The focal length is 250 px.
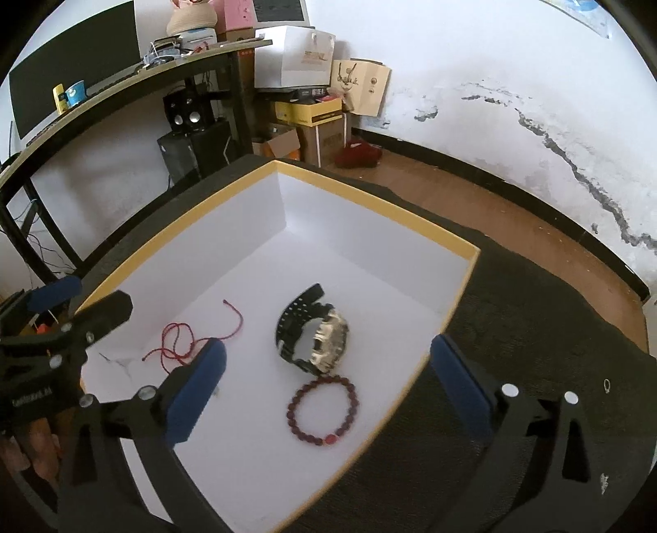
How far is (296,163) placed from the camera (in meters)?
0.503

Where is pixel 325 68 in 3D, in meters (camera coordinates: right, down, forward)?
(-0.024, -1.146, 1.102)

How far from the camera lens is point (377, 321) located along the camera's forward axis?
0.843 feet

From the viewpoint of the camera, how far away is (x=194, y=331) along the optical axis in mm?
251

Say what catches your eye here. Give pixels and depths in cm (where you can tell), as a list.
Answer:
- dark red bead bracelet (322, 410)
- small ring (606, 384)
- silver pendant (180, 340): 24.3 cm

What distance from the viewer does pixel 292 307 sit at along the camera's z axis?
0.250 metres

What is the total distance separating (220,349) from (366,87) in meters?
1.499

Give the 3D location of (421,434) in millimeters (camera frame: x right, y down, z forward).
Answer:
(83, 152, 183)

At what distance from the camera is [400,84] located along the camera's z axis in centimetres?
113.0

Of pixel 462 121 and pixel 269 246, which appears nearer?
pixel 269 246

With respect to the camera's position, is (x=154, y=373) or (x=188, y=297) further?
(x=188, y=297)

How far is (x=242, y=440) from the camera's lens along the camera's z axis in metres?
0.181

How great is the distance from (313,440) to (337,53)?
5.951ft

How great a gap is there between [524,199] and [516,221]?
7.80 inches

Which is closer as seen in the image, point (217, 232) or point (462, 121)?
point (217, 232)

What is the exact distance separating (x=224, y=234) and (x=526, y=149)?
1.469 metres

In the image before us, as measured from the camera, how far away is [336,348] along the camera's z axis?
21.2 centimetres

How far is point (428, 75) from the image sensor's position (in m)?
0.995
